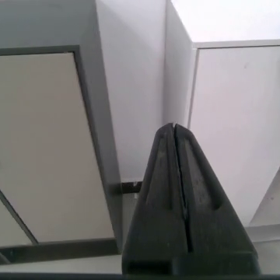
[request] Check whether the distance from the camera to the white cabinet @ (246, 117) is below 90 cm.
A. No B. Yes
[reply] B
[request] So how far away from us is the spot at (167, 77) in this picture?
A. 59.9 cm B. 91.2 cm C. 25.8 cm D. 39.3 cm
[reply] A
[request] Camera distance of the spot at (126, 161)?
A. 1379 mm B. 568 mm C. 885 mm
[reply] C
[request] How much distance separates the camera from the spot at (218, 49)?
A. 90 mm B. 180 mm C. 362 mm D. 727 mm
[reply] C
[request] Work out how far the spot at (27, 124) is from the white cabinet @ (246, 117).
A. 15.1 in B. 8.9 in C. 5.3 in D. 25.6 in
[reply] A
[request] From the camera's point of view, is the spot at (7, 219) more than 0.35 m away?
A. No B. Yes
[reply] B
